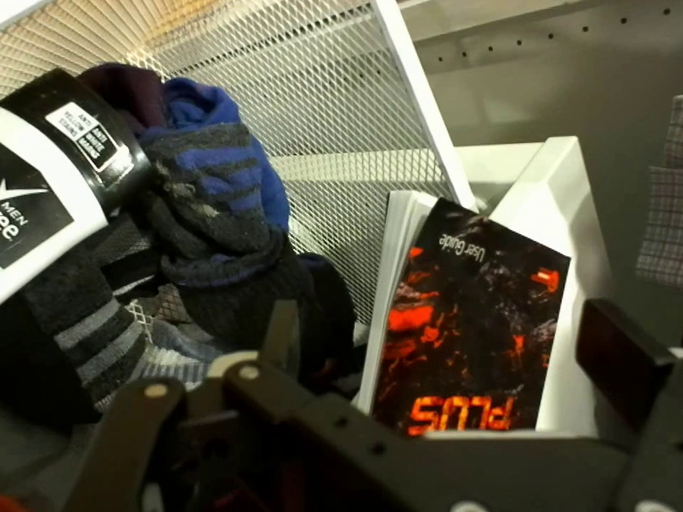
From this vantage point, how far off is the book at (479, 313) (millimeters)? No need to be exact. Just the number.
236
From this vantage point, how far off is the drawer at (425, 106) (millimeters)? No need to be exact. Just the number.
267
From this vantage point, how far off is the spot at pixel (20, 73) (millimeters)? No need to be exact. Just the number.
224
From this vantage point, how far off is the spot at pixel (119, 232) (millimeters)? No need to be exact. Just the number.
289
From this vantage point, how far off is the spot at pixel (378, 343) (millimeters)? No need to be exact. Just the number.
200
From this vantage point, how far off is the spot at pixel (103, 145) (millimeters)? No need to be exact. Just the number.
235
